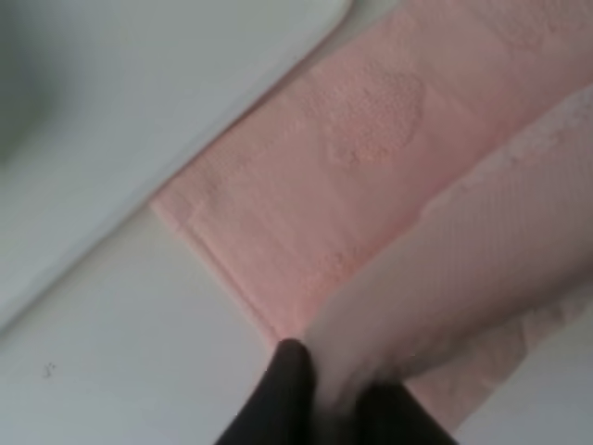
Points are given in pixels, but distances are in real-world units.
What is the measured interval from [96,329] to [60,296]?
0.02m

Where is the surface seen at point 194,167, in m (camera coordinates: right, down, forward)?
(-0.035, -0.018, 0.195)

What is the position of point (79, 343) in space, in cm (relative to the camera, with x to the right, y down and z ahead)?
(-7.2, 4.1, 18.9)

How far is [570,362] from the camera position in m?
0.18

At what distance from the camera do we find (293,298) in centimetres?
18.2

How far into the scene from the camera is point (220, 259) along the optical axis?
0.618ft

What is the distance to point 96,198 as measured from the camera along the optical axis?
7.74 inches

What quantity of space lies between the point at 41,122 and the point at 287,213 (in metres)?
0.09

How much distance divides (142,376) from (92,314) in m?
0.03

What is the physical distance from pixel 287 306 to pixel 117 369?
61 millimetres

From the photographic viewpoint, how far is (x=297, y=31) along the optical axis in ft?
0.68

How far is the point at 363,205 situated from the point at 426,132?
3.1cm

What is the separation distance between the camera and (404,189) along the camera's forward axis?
182 millimetres

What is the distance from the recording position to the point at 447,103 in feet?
0.60

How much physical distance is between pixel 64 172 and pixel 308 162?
85 millimetres

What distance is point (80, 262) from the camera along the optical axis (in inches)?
7.59

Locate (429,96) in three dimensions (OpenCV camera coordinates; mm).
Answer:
(44, -40, 186)

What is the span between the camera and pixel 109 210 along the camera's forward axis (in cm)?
19.6
